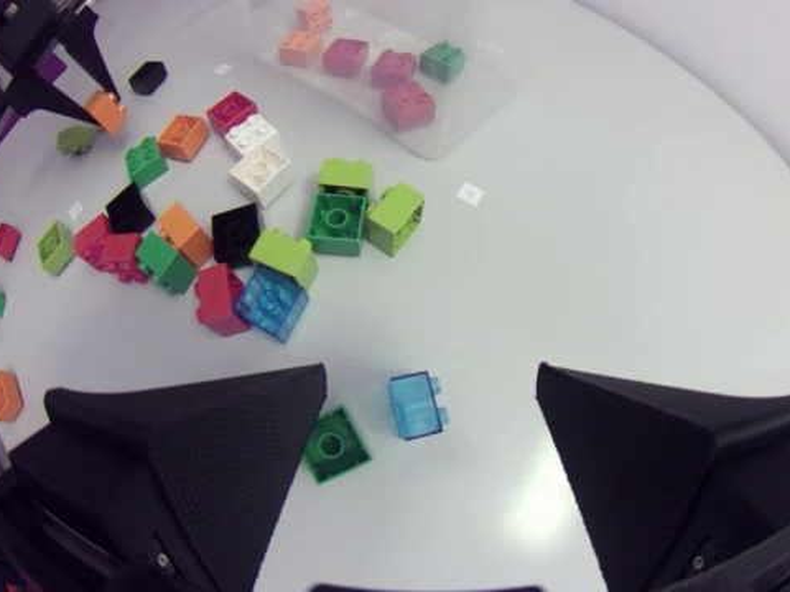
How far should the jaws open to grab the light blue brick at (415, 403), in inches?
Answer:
It measures about 0.9in.
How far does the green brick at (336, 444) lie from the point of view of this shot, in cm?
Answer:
17.3cm or so.
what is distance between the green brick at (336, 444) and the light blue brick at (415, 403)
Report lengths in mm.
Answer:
~48mm
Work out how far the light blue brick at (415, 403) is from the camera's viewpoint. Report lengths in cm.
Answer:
It's about 17.1cm away.
